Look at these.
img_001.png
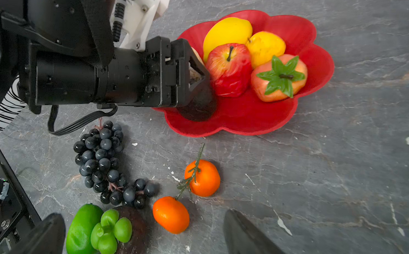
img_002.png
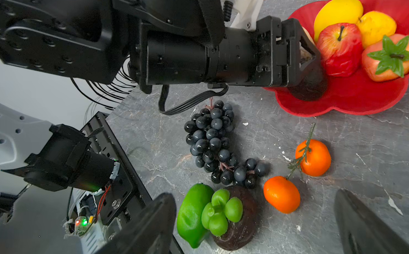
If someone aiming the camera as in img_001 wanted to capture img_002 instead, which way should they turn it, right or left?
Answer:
left
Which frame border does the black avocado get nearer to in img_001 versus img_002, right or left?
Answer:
left
